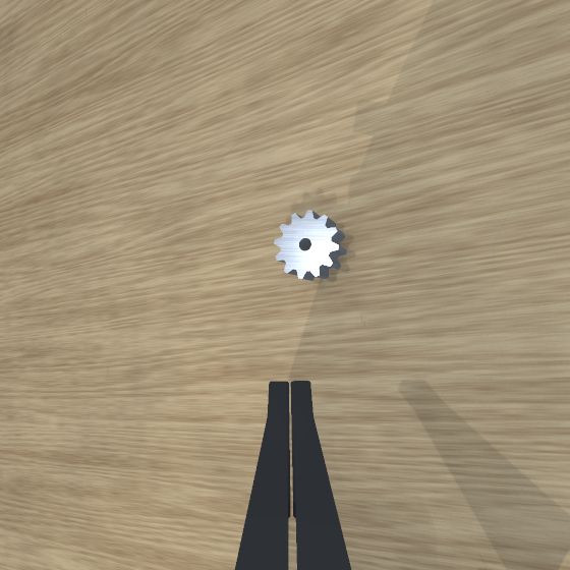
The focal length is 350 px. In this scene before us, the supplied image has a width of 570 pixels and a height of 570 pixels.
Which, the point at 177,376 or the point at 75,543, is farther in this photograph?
the point at 75,543

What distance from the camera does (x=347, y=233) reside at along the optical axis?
0.21 m

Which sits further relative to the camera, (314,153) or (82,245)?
(82,245)

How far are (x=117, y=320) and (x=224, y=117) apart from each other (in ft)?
0.59

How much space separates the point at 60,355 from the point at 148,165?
0.606ft

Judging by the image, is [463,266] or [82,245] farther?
[82,245]

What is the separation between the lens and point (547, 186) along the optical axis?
171mm

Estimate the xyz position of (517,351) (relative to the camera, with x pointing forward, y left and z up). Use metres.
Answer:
(0.172, -0.116, -0.033)

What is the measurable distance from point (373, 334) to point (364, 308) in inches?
0.61

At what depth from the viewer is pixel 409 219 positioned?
0.641 feet

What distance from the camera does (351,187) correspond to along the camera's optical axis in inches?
8.24

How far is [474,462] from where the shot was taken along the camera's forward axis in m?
0.18

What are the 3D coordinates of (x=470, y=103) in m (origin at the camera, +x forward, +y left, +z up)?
(0.186, -0.100, 0.098)

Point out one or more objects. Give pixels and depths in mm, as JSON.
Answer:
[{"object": "gear", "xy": [320, 247], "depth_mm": 196}]

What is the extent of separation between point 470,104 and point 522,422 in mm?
167

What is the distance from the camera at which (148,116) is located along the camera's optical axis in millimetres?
278

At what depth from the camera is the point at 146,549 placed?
0.852ft

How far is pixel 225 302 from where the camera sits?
0.24 meters
